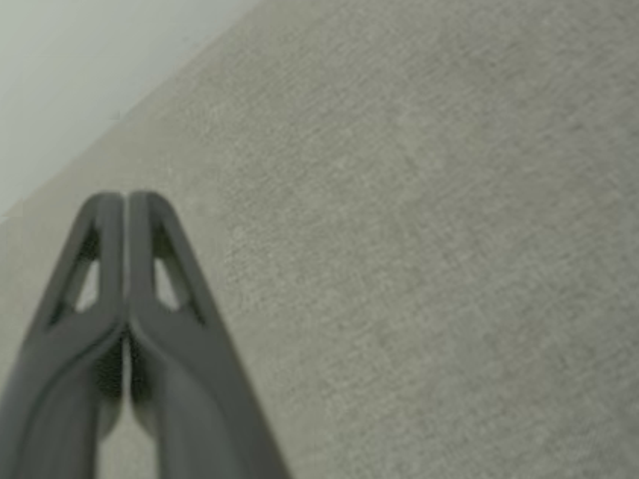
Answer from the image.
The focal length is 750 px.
estimated depth of the spot at (210, 118): 38.3 centimetres
the spot at (299, 234) depth value: 28.0 centimetres
the spot at (210, 118) to the spot at (299, 234) dist: 12.8 centimetres
distance camera to the spot at (278, 194): 30.3 centimetres
farther of the spot at (296, 138) and the spot at (553, 437): the spot at (296, 138)
which farther the spot at (220, 219) or the spot at (196, 34): the spot at (196, 34)
